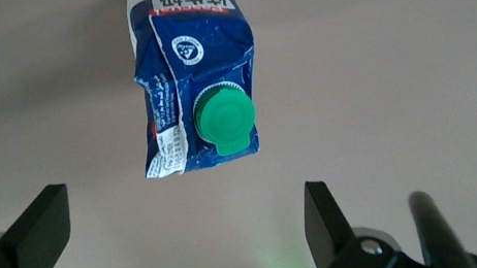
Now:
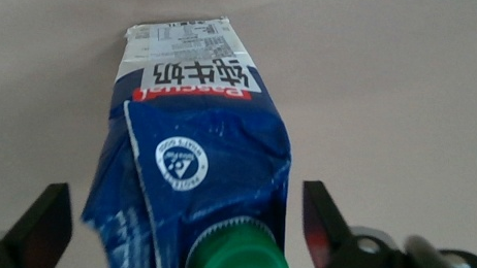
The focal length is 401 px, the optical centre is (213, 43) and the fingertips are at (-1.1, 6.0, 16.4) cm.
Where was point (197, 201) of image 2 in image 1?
[199, 70]
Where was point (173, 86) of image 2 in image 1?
[176, 7]
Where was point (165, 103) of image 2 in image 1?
[174, 16]
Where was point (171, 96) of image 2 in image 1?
[176, 12]
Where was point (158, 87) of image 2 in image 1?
[166, 8]
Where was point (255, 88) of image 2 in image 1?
[231, 6]
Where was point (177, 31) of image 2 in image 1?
out of view
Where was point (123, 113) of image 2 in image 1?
[148, 23]
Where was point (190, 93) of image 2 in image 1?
[188, 10]
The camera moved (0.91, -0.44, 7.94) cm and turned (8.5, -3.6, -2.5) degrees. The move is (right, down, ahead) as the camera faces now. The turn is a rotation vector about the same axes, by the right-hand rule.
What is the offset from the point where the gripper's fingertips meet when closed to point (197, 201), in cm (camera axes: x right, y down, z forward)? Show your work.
Match in image 1: (199, 70)
Lens distortion: small
Without the rotation = (199, 70) rotated by (-8.5, 3.6, 2.5) degrees = (222, 131)
Disparity in y = 131 − 201 = -70 px
Pixels from centre = 131 − 43 = 88 px
Depth = (focal length × move down − pixels from centre × move ahead) ÷ disparity = (401 × (-0.44) − 88 × 7.94) ÷ (-70) = (-176.44 − 698.72) ÷ (-70) = -875.16 ÷ (-70) = 12.5 cm
Right of the camera = (x − centre x) × depth ÷ focal length = (197 − 213) × 12.5 ÷ 401 = -0.5 cm
Down from the camera = (y − centre y) × depth ÷ focal length = (201 − 43) × 12.5 ÷ 401 = 4.9 cm
Offset = (right, down, depth) − fingertips = (-0.5, 4.9, 12.5) − (-1.1, 6.0, 16.4) = (0.6, -1.1, -3.9) cm
If I closed now, would that point be between the fingertips? maybe
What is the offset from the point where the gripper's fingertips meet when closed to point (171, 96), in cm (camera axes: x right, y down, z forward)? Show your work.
Match in image 1: (176, 12)
Lens distortion: small
Without the rotation = (176, 12) rotated by (-8.5, 3.6, 2.5) degrees = (201, 71)
Disparity in x = 201 − 171 = 30 px
Pixels from centre = 201 − 213 = -12 px
Depth = (focal length × move right − pixels from centre × move ahead) ÷ disparity = (401 × 0.91 − (-12) × 7.94) ÷ 30 = (364.91 − (-95.28)) ÷ 30 = 460.19 ÷ 30 = 15.3 cm
Right of the camera = (x − centre x) × depth ÷ focal length = (171 − 213) × 15.3 ÷ 401 = -1.6 cm
Down from the camera = (y − centre y) × depth ÷ focal length = (96 − 43) × 15.3 ÷ 401 = 2.0 cm
Offset = (right, down, depth) − fingertips = (-1.6, 2.0, 15.3) − (-1.1, 6.0, 16.4) = (-0.5, -4.0, -1.1) cm
If I closed now, would that point be between the fingertips? no
